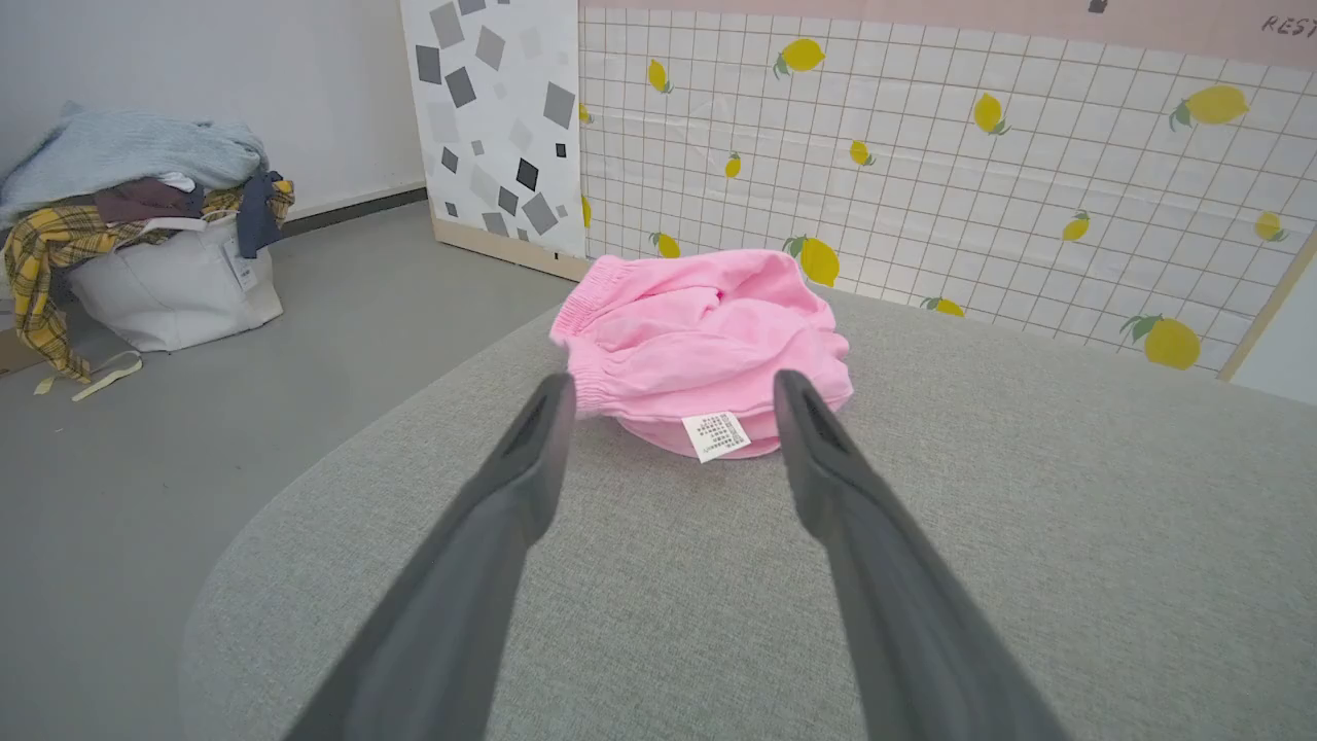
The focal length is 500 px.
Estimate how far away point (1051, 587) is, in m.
0.221
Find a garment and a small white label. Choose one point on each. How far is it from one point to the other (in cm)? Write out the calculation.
Garment: pixel (679, 330), depth ≈ 27.4 cm
Small white label: pixel (715, 430), depth ≈ 25.2 cm
Gap in the image plane ≈ 5.4 cm
Depth gap = 27.4 - 25.2 = 2.2 cm
Distance = sqrt(gap in the image plane^2 + depth gap^2) = sqrt(5.4^2 + 2.2^2) = 5.8 cm
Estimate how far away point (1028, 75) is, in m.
0.719
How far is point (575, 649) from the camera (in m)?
0.204
